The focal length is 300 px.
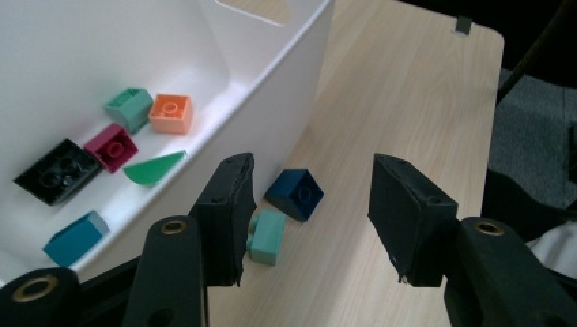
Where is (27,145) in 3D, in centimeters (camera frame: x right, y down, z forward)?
(-20.0, -1.4, 22.5)

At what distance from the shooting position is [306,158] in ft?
0.951

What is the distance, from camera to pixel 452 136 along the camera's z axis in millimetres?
318

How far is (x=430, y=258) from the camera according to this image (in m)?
0.072

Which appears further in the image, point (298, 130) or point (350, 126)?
point (350, 126)

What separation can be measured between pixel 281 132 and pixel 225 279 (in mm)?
140

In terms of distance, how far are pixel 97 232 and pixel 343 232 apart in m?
0.187

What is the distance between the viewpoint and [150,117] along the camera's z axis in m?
0.271

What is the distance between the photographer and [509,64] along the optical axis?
1104mm

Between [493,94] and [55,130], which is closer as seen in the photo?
[55,130]

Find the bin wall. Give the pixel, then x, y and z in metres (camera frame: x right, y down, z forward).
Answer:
(285, 96), at (-0.002, -0.040, 0.176)

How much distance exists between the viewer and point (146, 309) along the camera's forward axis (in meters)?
0.047

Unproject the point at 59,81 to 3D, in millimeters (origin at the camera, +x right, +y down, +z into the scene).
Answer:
(-179, -65, 229)

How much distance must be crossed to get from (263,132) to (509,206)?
33.7 centimetres

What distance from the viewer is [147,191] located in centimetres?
25.5

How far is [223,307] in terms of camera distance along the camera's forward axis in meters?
0.214

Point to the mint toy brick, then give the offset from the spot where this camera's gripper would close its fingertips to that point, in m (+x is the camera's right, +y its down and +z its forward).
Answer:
(267, 236), offset (-0.025, 0.045, 0.100)

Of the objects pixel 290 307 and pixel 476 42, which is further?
pixel 476 42

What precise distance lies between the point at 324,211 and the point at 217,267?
0.191 meters
